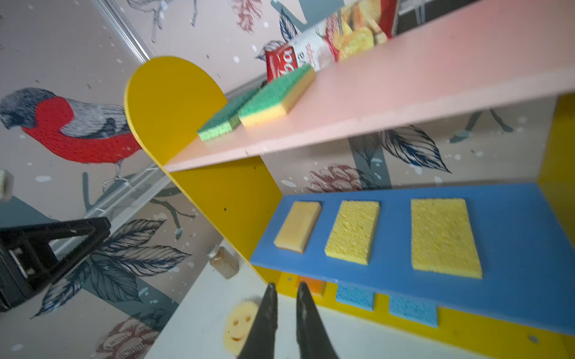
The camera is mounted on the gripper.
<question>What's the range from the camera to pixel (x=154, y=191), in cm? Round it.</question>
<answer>About 60 cm from the camera.</answer>
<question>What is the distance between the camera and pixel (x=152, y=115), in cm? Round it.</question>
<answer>Somewhere near 32 cm.</answer>
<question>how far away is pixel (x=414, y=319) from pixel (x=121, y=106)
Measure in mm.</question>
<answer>About 910 mm apart.</answer>
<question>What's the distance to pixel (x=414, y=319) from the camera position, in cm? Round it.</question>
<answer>I'd say 36 cm.</answer>
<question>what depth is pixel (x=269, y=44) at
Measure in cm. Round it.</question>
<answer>51 cm from the camera.</answer>
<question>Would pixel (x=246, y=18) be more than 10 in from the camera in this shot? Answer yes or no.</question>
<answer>yes</answer>
